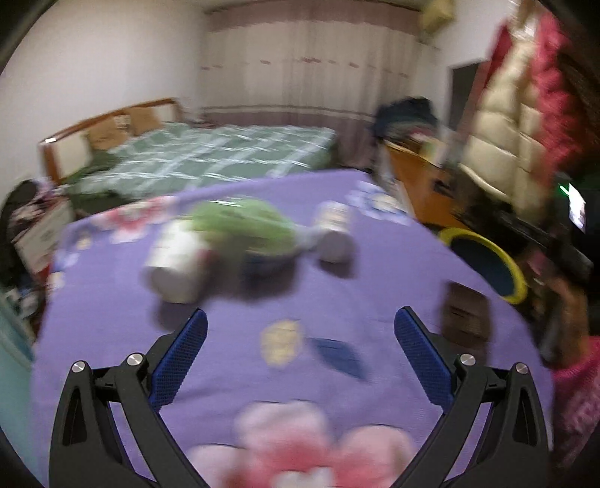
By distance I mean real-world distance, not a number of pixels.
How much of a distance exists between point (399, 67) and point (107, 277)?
3.274m

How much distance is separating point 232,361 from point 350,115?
2.998 meters

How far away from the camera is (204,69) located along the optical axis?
2.411 meters

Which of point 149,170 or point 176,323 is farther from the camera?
point 149,170

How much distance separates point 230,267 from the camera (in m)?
0.254

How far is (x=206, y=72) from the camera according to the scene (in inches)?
96.19

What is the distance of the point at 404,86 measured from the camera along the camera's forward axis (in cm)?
215.9

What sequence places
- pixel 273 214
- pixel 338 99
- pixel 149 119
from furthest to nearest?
pixel 338 99 > pixel 149 119 > pixel 273 214

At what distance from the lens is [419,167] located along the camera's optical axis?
128.6 cm

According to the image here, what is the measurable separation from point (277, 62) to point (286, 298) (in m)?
3.199

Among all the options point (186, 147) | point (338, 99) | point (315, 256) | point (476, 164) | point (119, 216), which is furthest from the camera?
point (338, 99)

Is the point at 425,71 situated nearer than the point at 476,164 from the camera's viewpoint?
No

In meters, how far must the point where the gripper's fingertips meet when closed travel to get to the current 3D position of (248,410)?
0.091

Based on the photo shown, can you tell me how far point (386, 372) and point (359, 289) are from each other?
0.097m

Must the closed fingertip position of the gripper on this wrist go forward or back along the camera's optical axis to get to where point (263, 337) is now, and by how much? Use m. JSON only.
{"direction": "forward", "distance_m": 0.057}

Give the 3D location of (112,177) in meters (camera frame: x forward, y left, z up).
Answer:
(1.007, 1.109, 0.419)

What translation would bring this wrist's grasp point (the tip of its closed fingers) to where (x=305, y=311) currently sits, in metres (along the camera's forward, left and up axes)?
(0.084, -0.007, -0.025)

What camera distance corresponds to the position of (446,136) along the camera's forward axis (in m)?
1.629

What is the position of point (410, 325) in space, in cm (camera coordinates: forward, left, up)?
(9.1, -5.1, -3.5)

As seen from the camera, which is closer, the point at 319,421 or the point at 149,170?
the point at 319,421

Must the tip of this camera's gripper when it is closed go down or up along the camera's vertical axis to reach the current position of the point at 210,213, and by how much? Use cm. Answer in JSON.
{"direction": "up", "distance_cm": 7.0}

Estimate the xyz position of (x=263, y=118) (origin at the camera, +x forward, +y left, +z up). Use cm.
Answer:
(274.1, 46.0, 173.7)

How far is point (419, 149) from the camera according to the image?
1601 mm

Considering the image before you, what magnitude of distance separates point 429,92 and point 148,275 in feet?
10.383

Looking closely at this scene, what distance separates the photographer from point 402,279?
0.252 metres

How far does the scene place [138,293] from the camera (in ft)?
0.693

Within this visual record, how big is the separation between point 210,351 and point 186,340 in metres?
0.104
